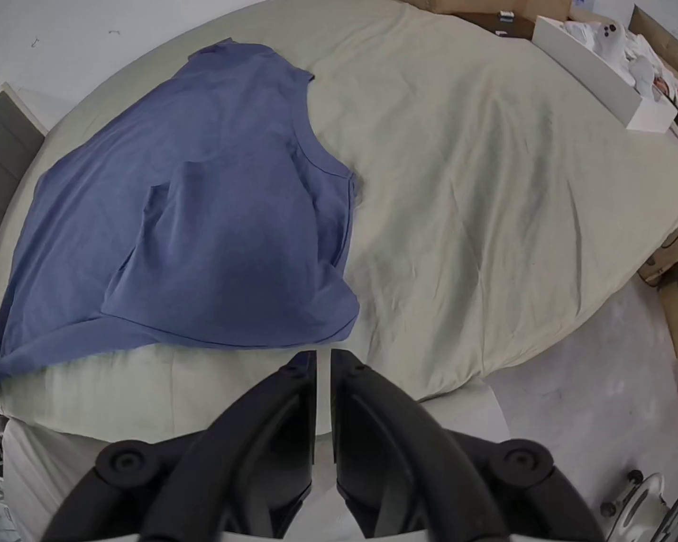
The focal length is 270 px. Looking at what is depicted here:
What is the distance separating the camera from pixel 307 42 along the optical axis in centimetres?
35.2

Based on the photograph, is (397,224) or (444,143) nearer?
(397,224)

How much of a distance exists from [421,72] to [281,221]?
0.28m

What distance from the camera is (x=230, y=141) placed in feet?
0.86

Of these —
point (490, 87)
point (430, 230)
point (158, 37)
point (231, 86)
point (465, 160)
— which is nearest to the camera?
point (430, 230)

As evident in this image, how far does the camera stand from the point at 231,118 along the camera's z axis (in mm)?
284

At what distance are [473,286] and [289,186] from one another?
166mm

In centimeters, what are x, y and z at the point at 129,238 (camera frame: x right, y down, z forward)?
(-22.8, -3.1, 23.4)

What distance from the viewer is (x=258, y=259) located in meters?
0.20

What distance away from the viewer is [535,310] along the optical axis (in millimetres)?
166

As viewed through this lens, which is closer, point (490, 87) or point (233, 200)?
point (233, 200)

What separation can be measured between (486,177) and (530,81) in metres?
0.25

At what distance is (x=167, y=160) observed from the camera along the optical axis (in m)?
0.27

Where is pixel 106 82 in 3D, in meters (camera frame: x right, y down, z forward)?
(-0.881, -0.694, 0.580)

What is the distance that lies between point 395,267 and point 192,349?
173 mm

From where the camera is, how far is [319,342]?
0.584 feet

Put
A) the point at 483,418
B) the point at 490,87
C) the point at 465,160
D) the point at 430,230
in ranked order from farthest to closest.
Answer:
1. the point at 490,87
2. the point at 465,160
3. the point at 430,230
4. the point at 483,418

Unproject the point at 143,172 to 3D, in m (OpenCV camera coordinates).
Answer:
(-0.254, -0.124, 0.273)

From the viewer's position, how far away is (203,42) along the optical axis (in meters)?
0.47

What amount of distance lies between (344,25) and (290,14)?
0.22m

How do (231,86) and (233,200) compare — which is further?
(231,86)

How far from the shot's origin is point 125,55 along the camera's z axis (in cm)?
57.2

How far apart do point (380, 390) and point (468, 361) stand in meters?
0.12
